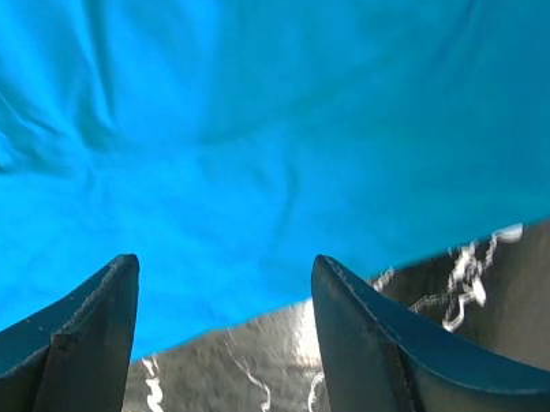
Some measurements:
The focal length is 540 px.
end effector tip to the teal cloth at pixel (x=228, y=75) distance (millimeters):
88
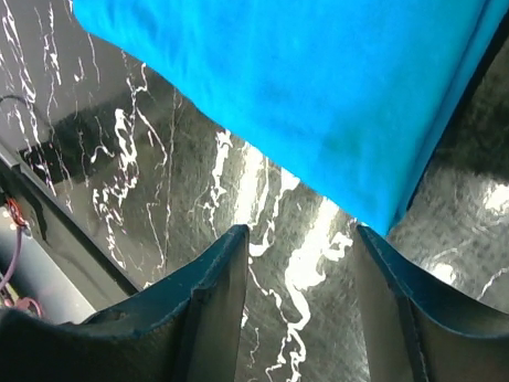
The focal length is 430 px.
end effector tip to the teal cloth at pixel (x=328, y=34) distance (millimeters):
70
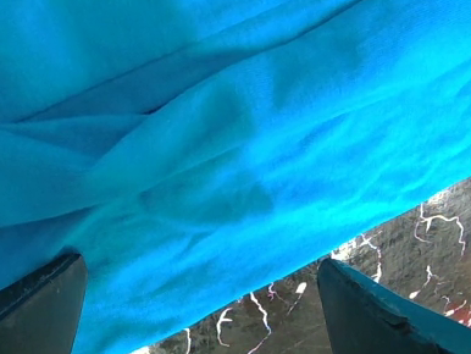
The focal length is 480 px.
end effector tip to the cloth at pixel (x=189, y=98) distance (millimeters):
56
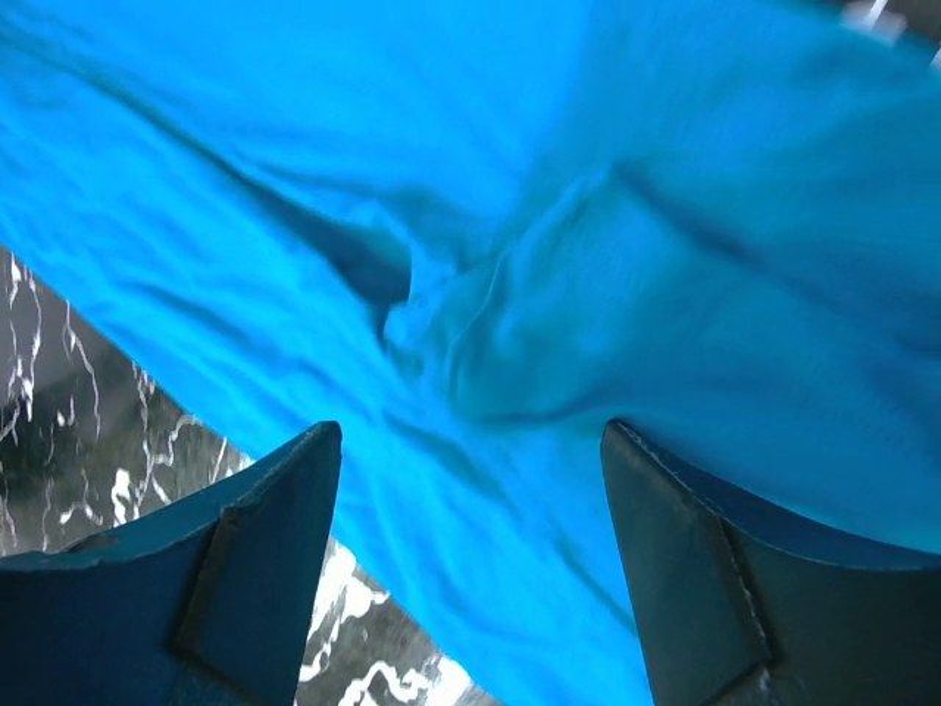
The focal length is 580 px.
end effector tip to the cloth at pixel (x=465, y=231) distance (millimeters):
59
